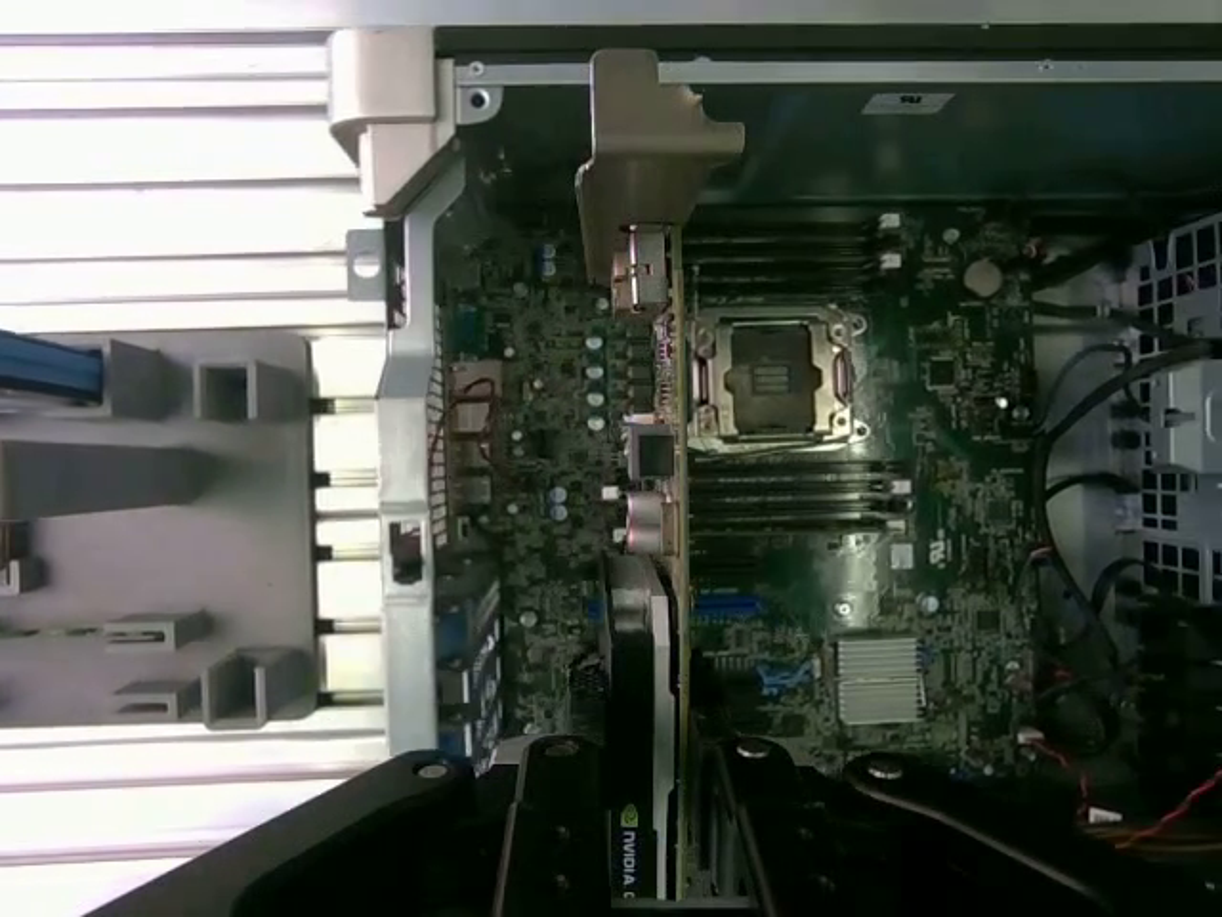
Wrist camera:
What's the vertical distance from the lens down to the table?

The lens's height over the table is 411 millimeters.

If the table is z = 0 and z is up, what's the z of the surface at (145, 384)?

Measured up from the table, the surface at (145, 384) is at 21 millimeters.

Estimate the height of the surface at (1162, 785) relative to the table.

Relative to the table, the height of the surface at (1162, 785) is 56 millimeters.

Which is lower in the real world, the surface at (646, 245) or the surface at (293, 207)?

Of the surface at (646, 245) and the surface at (293, 207), the surface at (293, 207) is lower.

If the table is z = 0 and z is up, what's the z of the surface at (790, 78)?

Measured up from the table, the surface at (790, 78) is at 163 millimeters.

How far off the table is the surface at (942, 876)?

Relative to the table, the height of the surface at (942, 876) is 321 millimeters.

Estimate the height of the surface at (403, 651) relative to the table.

Relative to the table, the height of the surface at (403, 651) is 167 millimeters.

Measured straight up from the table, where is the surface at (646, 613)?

Relative to the table, the height of the surface at (646, 613) is 274 millimeters.

